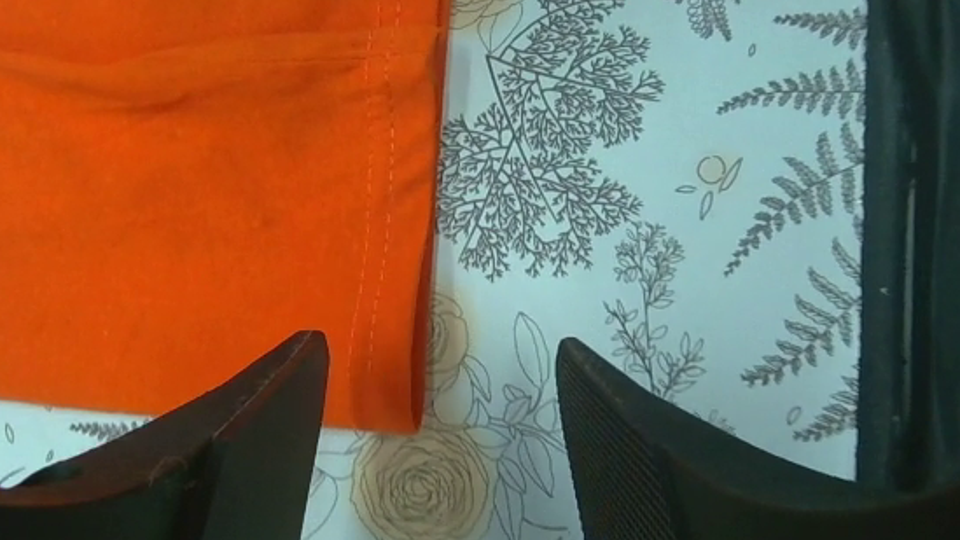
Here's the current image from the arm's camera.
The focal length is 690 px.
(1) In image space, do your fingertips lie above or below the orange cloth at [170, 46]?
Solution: Below.
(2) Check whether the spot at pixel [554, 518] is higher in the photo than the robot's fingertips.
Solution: No.
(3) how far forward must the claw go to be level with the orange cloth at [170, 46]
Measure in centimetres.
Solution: 9.3
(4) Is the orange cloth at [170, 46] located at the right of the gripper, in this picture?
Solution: No.
